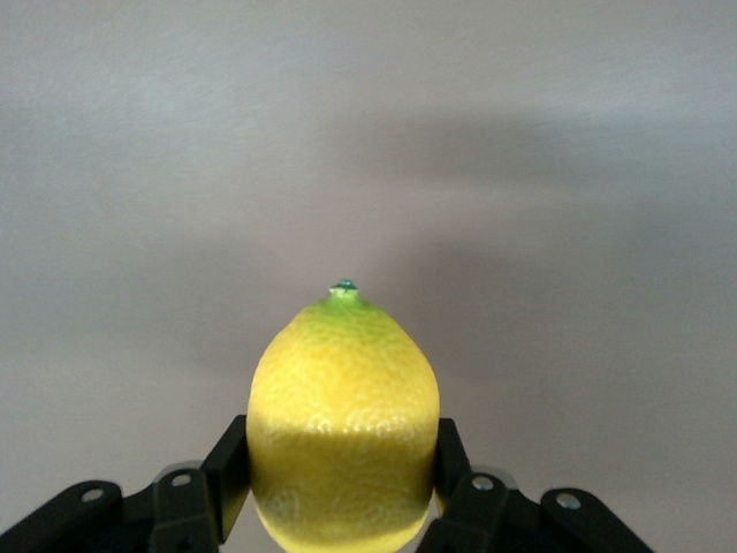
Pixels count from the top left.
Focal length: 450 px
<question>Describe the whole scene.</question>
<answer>A yellow lemon with a green-tinged tip is held between two black gripper fingers at the bottom of the view. Behind it is a plain grey surface with soft, blurry shadows.</answer>
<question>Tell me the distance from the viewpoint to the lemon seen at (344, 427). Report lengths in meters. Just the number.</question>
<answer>0.118</answer>
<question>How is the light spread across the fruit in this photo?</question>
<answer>Its upper part is brightly lit, while a shadow falls across much of its lower part.</answer>
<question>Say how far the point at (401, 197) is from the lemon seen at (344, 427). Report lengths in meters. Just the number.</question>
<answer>0.160</answer>
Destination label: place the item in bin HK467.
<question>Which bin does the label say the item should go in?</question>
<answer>Bin HK467</answer>
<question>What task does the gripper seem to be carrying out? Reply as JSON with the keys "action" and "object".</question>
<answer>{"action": "holding", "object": "lemon"}</answer>
